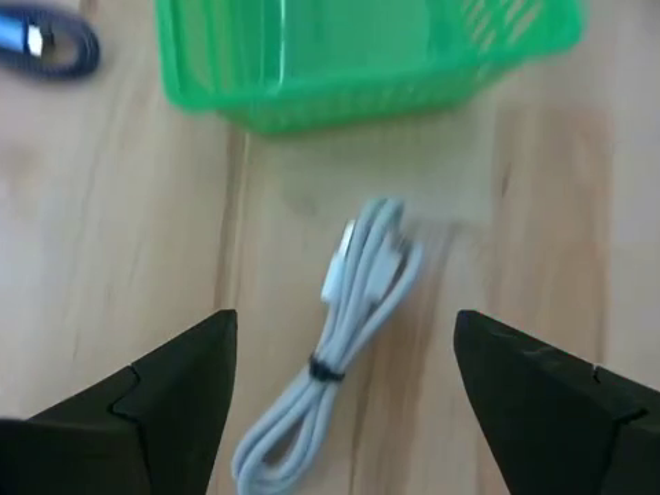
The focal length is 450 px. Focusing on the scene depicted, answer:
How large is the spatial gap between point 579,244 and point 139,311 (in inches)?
6.70

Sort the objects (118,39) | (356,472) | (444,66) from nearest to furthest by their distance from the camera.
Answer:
(444,66) < (356,472) < (118,39)

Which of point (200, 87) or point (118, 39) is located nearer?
point (200, 87)

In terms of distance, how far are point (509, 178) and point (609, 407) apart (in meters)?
0.13

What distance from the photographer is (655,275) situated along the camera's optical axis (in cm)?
16.9

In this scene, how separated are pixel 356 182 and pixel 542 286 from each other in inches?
3.14

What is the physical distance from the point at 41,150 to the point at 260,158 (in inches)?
3.65

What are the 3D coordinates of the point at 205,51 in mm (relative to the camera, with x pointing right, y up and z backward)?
(-41, 64, -142)

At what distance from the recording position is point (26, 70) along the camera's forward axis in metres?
0.17

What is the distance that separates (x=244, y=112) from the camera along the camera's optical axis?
13.1 centimetres

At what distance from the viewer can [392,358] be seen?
16.7cm

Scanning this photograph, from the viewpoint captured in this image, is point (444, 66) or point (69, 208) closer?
point (444, 66)

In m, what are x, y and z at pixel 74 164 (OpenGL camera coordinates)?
(-0.106, 0.034, -0.178)

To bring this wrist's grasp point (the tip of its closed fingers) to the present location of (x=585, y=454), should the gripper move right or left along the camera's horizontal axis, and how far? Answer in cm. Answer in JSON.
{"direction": "right", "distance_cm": 3.2}

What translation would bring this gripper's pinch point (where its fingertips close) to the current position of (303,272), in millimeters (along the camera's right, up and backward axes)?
(-15, 10, -62)

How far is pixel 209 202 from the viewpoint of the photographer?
0.17 meters

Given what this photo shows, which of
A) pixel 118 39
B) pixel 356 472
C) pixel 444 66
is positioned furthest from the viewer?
pixel 118 39

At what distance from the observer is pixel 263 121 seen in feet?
0.50

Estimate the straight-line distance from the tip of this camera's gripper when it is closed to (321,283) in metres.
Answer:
0.06

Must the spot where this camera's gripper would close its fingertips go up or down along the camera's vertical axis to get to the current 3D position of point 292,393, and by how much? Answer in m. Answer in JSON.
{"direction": "down", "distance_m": 0.031}

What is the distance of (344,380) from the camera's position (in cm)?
16.6

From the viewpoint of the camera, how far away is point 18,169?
0.18m

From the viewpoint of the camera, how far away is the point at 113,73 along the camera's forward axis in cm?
18.3

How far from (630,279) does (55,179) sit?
228mm

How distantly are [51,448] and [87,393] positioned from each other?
26 mm

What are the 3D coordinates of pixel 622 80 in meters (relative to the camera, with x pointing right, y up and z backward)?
(0.114, 0.065, -0.179)
